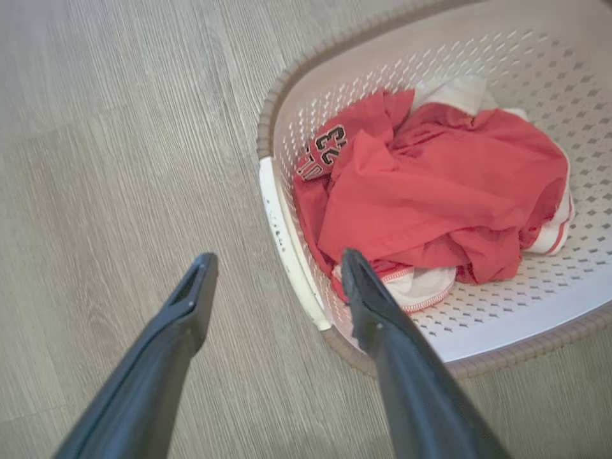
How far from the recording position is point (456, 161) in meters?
0.286

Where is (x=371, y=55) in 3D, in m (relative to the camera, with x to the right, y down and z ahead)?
(0.049, -0.130, 0.229)

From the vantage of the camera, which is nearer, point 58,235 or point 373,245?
point 373,245

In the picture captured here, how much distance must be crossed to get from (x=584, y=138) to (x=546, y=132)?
32mm

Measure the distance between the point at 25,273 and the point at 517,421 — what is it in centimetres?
59.4

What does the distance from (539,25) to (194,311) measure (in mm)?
315

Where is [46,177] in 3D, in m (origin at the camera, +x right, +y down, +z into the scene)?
(-0.306, -0.061, 0.342)

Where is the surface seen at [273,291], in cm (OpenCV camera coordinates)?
(-3.7, 6.8, 35.0)

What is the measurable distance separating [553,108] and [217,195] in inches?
13.32

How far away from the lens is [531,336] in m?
0.209

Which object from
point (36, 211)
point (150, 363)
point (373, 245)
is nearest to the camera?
point (150, 363)

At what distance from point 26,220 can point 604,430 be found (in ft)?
2.379

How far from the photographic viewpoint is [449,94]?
0.290 m

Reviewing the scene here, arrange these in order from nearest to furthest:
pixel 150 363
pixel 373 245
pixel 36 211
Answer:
1. pixel 150 363
2. pixel 373 245
3. pixel 36 211

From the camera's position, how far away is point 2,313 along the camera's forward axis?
1.119ft

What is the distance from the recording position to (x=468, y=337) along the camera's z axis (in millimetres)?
228

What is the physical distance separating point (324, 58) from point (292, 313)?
10.07 inches

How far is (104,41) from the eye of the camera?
356mm

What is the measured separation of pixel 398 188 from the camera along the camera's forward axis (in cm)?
26.0

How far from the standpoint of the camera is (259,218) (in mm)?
350

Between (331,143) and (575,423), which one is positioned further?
(575,423)

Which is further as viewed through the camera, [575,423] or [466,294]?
[575,423]

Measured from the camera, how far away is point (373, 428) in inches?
13.98
